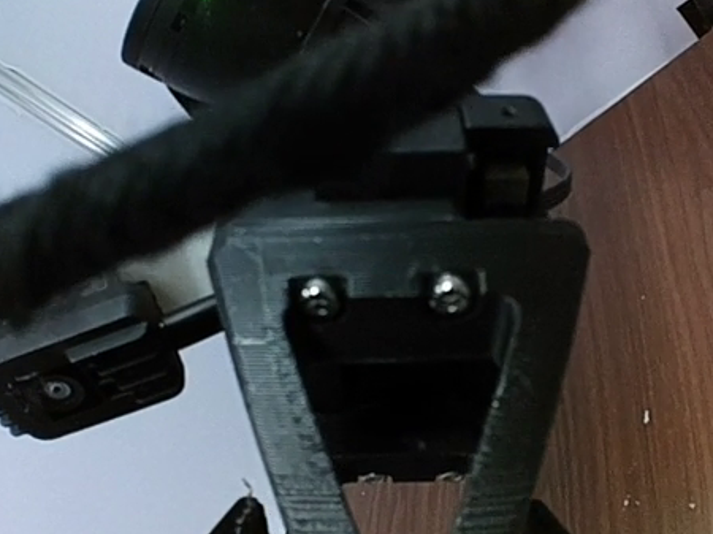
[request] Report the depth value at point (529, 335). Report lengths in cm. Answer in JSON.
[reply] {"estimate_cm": 8.0}
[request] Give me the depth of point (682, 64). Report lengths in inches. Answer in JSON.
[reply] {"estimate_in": 18.1}
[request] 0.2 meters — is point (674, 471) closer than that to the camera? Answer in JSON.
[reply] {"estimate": false}
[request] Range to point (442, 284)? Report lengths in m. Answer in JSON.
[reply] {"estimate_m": 0.083}
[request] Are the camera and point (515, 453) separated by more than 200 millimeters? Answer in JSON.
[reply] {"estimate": false}
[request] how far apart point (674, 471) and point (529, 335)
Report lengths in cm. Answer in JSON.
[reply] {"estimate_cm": 29.4}
